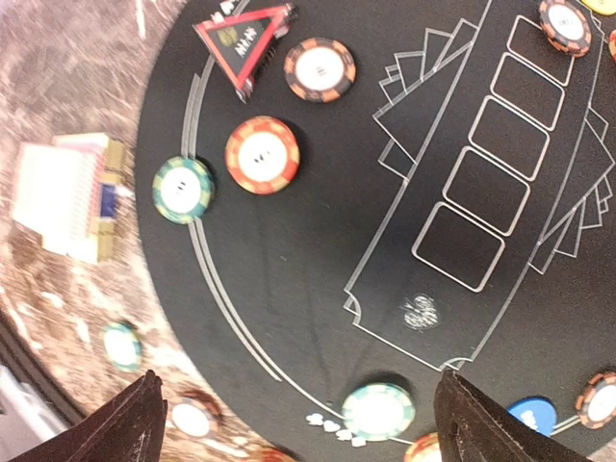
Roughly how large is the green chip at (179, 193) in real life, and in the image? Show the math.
True size ≈ 4.1 cm
Edges: (167, 219), (197, 160)
Apparent size = √((197 - 167)² + (219 - 160)²) = 66 px
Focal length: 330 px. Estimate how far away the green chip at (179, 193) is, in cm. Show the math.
Depth = focal length × true size / apparent size = 330 × 4.1 / 66 = 20.5 cm
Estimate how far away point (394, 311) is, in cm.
17.4
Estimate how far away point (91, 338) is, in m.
0.227
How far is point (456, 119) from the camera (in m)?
0.163
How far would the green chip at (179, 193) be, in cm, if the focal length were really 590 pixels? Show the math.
Depth = focal length × true size / apparent size = 590 × 4.1 / 66 = 36.7 cm
